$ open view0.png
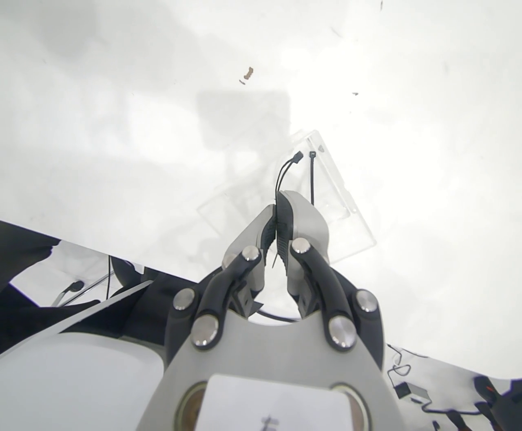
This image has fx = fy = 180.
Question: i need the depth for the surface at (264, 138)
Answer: 14.7 cm

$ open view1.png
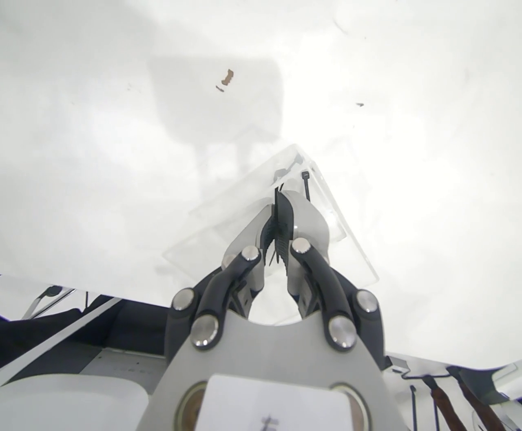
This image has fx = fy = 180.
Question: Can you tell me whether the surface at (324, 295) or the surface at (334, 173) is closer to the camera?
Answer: the surface at (324, 295)

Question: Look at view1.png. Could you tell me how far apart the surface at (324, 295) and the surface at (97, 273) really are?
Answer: 20.0 cm

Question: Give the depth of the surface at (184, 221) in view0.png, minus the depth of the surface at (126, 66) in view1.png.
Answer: 8.2 cm

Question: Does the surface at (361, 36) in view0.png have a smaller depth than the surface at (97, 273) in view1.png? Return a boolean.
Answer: true

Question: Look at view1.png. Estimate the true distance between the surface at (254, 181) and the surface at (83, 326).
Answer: 45.4 cm

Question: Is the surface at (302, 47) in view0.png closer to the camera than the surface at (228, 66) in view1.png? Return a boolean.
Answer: false

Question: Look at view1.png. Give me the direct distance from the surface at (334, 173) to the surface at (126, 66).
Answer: 13.6 cm

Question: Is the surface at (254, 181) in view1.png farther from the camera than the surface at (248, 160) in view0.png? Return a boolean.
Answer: false

